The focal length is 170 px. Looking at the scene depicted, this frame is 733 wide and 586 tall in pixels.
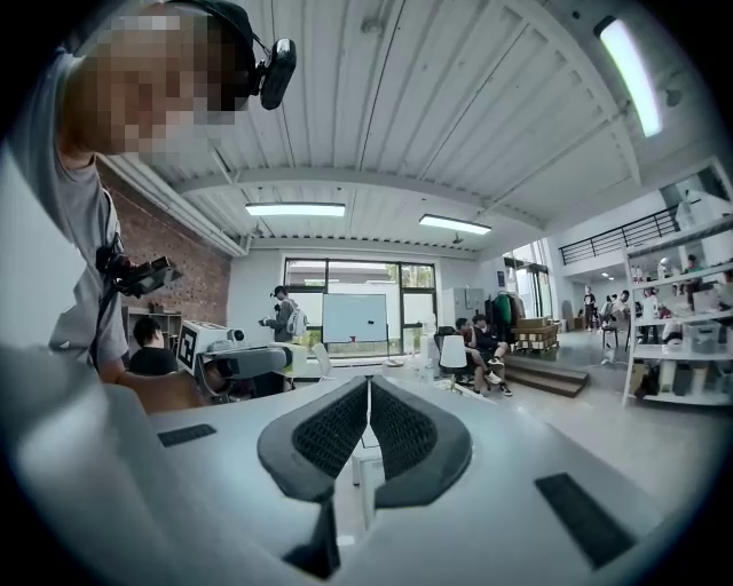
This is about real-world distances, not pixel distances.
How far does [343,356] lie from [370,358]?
1.947 feet

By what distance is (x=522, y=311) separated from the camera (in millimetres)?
3682

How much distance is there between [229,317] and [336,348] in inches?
91.79

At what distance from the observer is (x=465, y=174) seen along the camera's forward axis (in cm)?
166.0

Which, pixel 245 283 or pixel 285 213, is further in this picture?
pixel 245 283

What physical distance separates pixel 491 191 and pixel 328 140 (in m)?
2.145

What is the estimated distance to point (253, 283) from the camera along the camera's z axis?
3.192m

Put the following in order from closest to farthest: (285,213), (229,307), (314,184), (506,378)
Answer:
(314,184) → (285,213) → (506,378) → (229,307)

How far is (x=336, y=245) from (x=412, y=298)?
84.09 inches

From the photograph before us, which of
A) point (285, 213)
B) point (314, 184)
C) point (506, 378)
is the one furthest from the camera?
point (506, 378)

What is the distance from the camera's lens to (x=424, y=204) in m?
2.340

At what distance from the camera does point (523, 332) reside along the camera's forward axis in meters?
3.114

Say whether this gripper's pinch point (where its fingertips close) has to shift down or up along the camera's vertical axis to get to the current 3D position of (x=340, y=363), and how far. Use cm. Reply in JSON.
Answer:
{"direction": "down", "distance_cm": 136.0}

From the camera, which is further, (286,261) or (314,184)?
(286,261)

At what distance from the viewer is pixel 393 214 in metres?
2.641

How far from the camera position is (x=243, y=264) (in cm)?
318.2

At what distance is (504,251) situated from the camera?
325.7 cm

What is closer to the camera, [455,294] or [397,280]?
[455,294]

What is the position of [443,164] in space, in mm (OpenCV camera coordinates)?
(828, -1408, 1551)

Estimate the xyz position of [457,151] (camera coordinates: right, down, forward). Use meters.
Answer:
(0.912, -1.440, 1.359)

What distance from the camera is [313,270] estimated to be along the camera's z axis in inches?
145.73

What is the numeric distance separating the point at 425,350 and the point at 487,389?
1.336 meters

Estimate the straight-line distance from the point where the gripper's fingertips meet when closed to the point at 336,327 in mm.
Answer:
3031

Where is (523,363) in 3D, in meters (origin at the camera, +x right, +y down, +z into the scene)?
(3.107, 1.404, 2.622)

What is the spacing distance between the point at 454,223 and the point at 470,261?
2.552 m

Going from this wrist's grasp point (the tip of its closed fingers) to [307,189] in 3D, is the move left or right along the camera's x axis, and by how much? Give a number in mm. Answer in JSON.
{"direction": "left", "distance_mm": 767}

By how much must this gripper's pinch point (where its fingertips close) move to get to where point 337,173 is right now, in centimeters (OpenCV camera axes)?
(-32.3, -134.6, 153.8)
